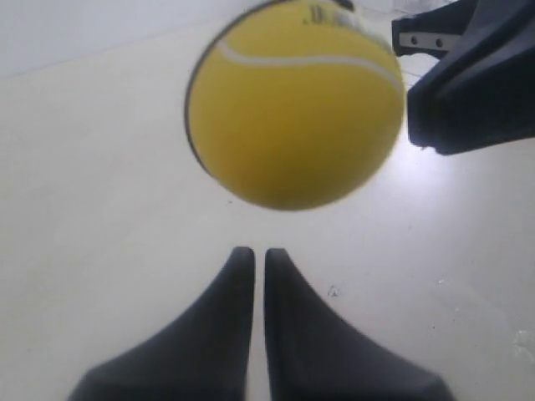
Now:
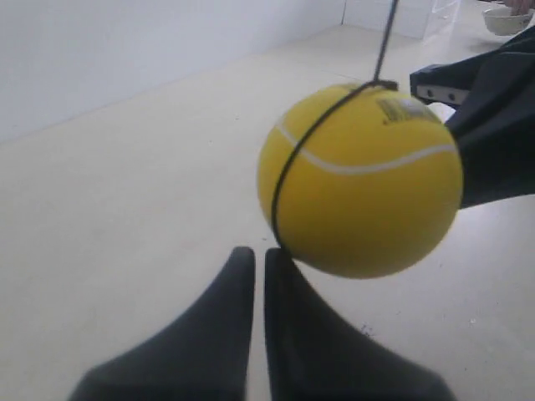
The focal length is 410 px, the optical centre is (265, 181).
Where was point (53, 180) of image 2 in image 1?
out of view
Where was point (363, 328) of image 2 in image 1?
[331, 290]
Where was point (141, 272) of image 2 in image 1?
[93, 232]
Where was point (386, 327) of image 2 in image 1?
[355, 288]
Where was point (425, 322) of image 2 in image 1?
[394, 283]
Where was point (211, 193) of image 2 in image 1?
[173, 151]
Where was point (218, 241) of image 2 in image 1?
[180, 200]
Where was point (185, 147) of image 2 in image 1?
[145, 103]
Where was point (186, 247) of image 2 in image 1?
[144, 207]
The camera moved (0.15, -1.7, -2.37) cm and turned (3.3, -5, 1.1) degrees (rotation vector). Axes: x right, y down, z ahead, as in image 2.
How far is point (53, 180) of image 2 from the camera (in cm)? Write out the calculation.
In image 1: out of view, so can't triangulate
Depth by eye: about 45.7 cm
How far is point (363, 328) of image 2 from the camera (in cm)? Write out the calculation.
In image 1: (331, 290)
Lens distortion: small
Without the rotation = (331, 290) rotated by (-3.3, 5, -1.1) degrees = (372, 316)
Parallax in y = 316 - 328 = -12 px
Pixels from centre = 316 - 181 = 135 px
Depth = (focal length * move down - pixels from centre * move ahead) / parallax = (410 * (-1.7) - 135 * (-2.37)) / (-12) = (-697 - (-319.95)) / (-12) = -377.05 / (-12) = 31.4 cm
